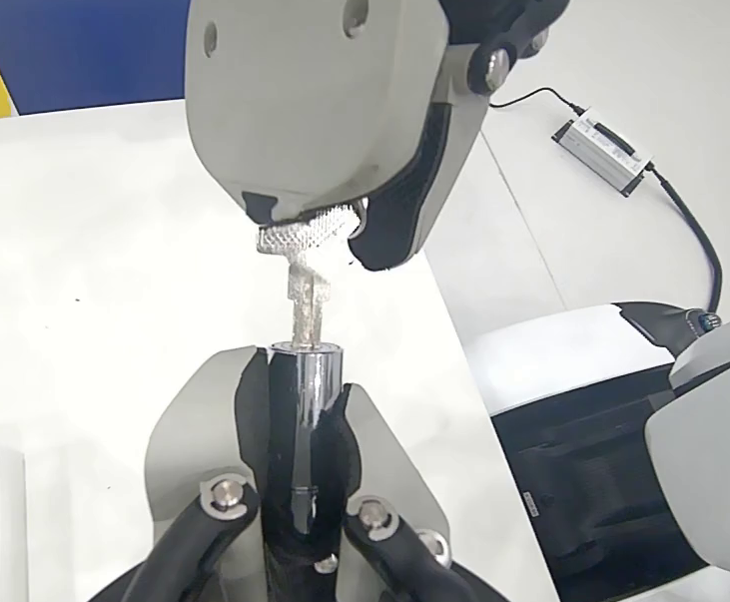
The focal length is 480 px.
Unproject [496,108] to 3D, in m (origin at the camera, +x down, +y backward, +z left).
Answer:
(-0.594, -1.677, -0.407)

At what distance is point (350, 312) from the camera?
466 mm

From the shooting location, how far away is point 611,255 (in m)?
1.49

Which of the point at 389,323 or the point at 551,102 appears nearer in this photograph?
the point at 389,323

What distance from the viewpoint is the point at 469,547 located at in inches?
14.89

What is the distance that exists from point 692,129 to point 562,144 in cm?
58.6

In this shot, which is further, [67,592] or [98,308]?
[98,308]

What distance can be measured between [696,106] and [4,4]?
7.136 ft

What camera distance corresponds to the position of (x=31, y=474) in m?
0.32

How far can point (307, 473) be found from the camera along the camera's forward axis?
10.4 centimetres

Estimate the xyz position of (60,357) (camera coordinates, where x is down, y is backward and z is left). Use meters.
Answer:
(0.045, -0.377, 0.260)

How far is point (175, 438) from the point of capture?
0.09 metres

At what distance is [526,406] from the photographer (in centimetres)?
77.6

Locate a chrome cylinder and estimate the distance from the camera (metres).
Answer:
(308, 391), 0.108 metres

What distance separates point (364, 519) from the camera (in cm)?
7.9

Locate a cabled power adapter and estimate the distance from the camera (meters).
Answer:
(604, 153), 1.593 meters

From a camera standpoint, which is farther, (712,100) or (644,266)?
(712,100)

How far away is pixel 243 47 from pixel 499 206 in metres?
1.45

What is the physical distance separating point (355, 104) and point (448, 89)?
0.209 feet
